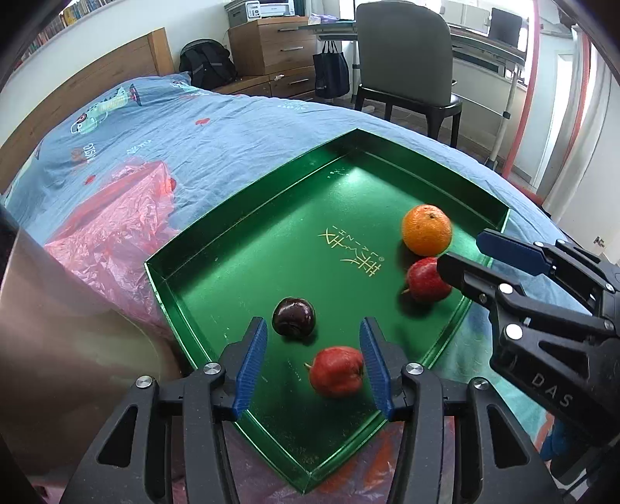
From the camera's viewpoint, the farther of the surface at column 385, row 333 and the surface at column 270, row 224 is the surface at column 270, row 224.
Measured from the camera, the surface at column 358, row 132 is 27.6 centimeters away.
Along the camera's viewing axis, the surface at column 242, row 424 is 11.4 centimeters out.
